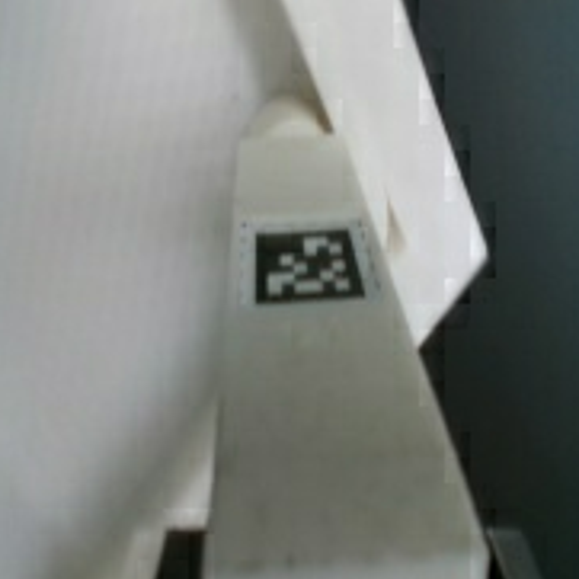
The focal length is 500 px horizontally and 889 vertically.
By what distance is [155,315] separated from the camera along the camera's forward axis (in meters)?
0.187

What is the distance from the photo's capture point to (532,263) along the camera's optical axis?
20.3 cm

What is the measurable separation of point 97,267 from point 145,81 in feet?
0.136

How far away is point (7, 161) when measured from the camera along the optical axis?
0.559 ft

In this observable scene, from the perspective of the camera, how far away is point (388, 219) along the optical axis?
0.534 ft

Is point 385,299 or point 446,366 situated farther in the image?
point 446,366

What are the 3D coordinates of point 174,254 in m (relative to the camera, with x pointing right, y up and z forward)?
(-0.042, 0.007, 0.183)

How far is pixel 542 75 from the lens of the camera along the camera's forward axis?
188 millimetres

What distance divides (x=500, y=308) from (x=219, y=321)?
11.3 centimetres

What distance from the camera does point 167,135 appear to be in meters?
0.175

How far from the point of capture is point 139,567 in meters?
0.087

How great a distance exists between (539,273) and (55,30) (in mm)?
185

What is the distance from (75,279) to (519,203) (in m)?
0.168

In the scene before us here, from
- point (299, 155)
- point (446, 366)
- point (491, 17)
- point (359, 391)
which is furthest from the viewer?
point (446, 366)

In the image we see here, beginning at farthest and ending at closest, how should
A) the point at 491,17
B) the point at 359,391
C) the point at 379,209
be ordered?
1. the point at 491,17
2. the point at 379,209
3. the point at 359,391

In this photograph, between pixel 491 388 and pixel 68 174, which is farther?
pixel 491 388

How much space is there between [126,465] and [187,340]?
3.8 cm

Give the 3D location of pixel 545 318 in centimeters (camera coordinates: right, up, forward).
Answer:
(10.6, -0.7, 20.8)

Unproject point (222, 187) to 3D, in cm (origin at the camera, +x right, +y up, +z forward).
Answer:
(-2.4, 2.1, 18.0)

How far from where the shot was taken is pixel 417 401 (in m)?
0.078

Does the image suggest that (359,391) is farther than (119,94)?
No

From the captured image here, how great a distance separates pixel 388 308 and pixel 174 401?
0.121 metres

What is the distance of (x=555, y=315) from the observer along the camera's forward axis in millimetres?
208
